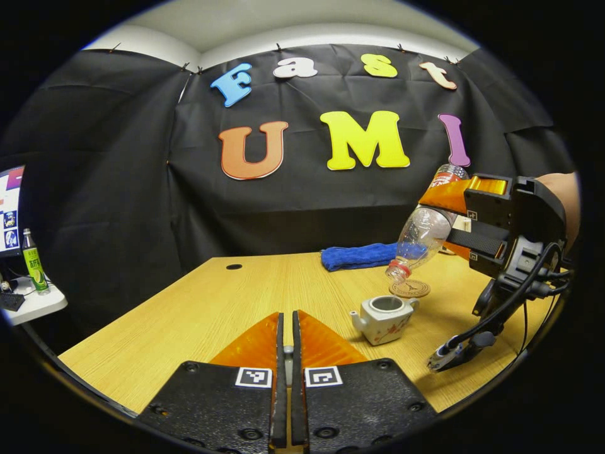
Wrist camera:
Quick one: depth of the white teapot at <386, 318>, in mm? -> 192 millimeters
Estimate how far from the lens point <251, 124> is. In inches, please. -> 29.7 inches
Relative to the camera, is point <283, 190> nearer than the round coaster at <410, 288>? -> no
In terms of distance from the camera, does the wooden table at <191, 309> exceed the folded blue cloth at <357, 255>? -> no
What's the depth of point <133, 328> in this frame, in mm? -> 212 millimeters
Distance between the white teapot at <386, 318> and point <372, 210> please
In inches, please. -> 23.9 inches
